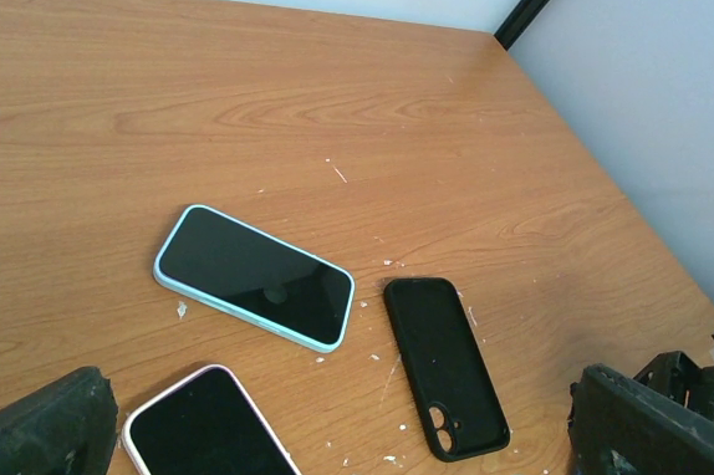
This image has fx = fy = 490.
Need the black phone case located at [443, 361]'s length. 15.1 cm
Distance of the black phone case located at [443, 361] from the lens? 41.0 cm
